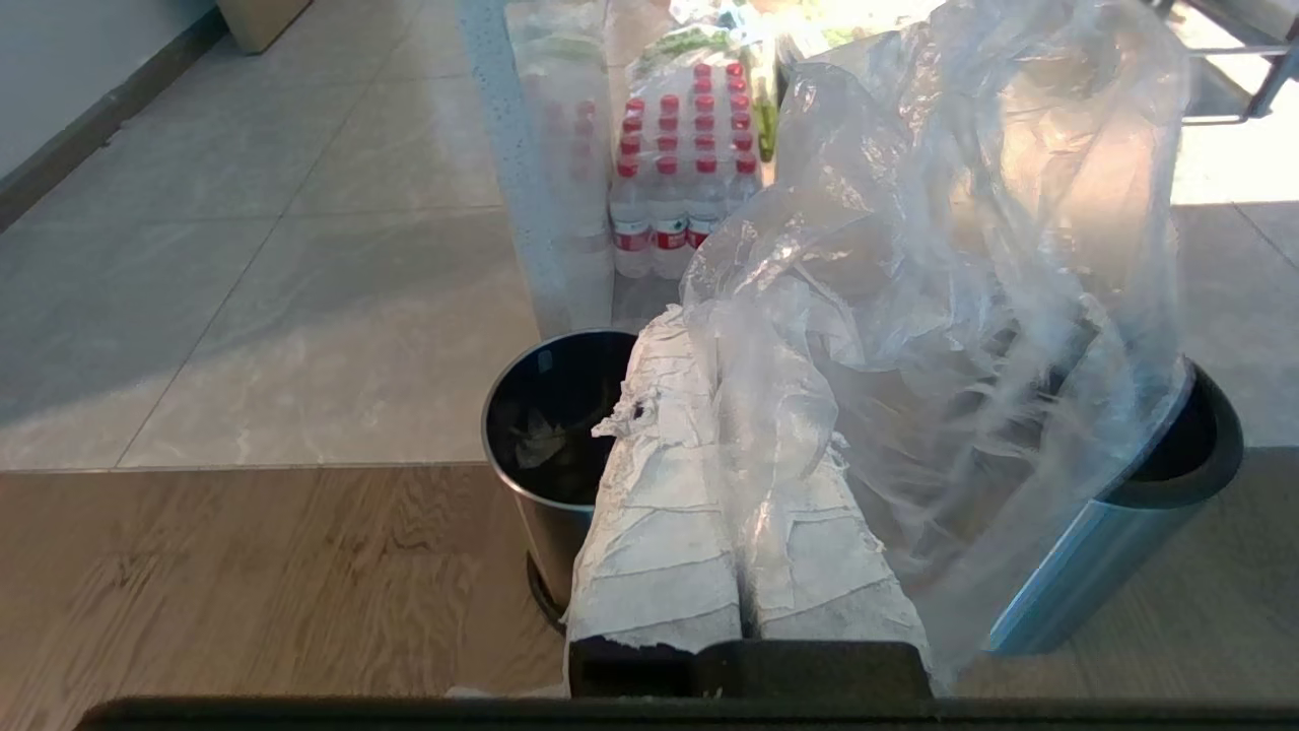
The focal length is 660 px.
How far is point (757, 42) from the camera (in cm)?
138.0
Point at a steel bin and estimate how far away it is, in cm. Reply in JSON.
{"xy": [1167, 509], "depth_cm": 49.4}
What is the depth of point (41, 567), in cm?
83.2
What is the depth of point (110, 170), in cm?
149.4
